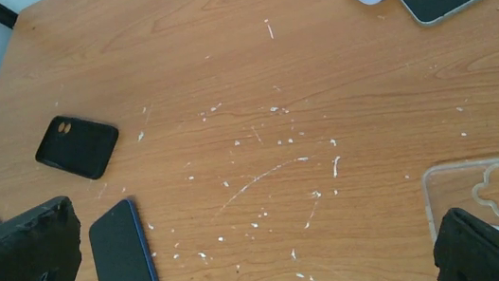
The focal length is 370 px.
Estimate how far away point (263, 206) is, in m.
0.37
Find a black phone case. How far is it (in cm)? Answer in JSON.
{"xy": [77, 145], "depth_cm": 53.3}
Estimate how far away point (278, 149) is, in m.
0.39
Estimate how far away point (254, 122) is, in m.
0.42
